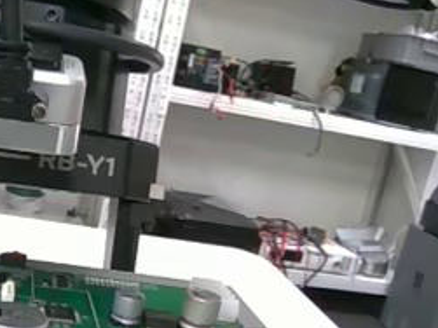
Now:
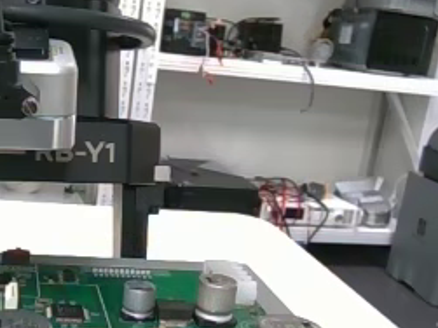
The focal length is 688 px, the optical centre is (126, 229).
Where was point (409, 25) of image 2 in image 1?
[420, 80]
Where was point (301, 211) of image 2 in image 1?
[299, 255]
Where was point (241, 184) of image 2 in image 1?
[242, 222]
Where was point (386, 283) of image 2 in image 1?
out of view
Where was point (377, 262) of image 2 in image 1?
[372, 312]
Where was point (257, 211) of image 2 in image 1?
[256, 250]
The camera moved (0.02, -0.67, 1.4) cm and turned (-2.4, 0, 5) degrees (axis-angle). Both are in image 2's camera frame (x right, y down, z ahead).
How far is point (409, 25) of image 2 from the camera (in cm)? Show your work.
Same point in image 1: (420, 80)
Lens distortion: small
Corrected for the turn = (420, 80) rotated by (2.4, 0, -5) degrees = (408, 24)
Shift in x = 408 - 409 = -1 px, too small to triangulate
Depth by eye ~ 277.8 cm
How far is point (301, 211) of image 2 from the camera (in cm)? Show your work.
Same point in image 1: (299, 255)
Lens distortion: small
Corrected for the turn = (299, 255) rotated by (2.4, 0, -5) degrees = (299, 211)
Shift in x = 299 - 301 = -2 px, too small to triangulate
Depth by eye ~ 289.1 cm
